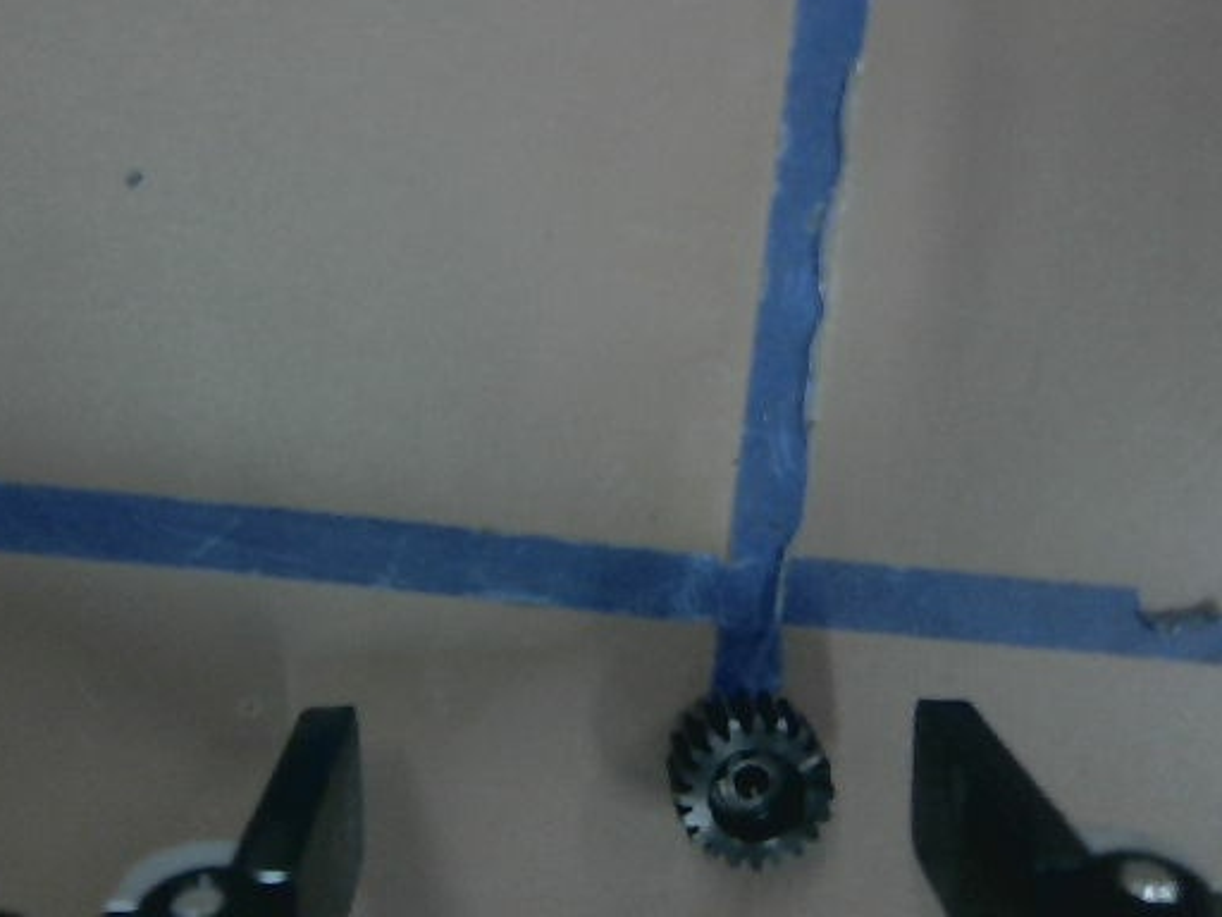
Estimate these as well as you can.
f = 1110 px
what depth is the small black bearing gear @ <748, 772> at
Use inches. 6.1in
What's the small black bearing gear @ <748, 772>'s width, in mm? 22mm
